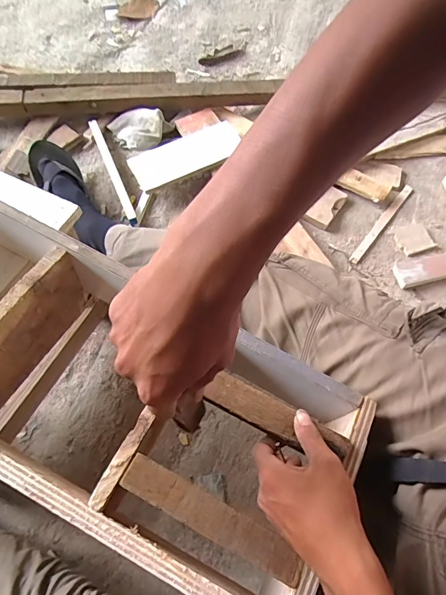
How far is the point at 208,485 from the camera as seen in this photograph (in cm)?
67.0

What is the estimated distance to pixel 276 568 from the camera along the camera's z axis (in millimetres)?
340

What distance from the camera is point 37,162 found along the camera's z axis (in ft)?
2.88

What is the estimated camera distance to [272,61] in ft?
3.75

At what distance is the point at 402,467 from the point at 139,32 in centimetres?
131.8

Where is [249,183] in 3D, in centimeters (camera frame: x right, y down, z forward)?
(1.4, -6.1, 21.6)

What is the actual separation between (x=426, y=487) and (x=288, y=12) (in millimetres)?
1368

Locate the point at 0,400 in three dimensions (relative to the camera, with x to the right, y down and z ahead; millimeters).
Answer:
(-276, 127, 495)

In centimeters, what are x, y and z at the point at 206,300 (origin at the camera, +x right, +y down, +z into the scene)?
(-0.9, 0.2, 22.6)

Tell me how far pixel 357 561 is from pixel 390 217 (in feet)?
2.58

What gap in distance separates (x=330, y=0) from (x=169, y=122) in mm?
741

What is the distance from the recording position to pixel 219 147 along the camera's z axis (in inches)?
37.49

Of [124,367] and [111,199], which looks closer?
[124,367]

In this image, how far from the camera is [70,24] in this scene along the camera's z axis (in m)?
1.20

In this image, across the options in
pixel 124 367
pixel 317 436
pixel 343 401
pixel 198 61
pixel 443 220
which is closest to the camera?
pixel 124 367

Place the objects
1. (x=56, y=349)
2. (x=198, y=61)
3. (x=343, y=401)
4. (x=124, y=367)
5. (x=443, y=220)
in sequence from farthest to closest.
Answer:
1. (x=198, y=61)
2. (x=443, y=220)
3. (x=56, y=349)
4. (x=343, y=401)
5. (x=124, y=367)

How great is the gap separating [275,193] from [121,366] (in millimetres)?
142

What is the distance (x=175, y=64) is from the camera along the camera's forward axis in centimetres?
114.3

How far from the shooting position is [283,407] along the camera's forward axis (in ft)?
1.30

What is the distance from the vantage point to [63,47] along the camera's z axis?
1145 millimetres

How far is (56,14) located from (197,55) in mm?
459

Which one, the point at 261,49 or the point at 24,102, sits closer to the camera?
the point at 24,102

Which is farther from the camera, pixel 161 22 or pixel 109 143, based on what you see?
pixel 161 22
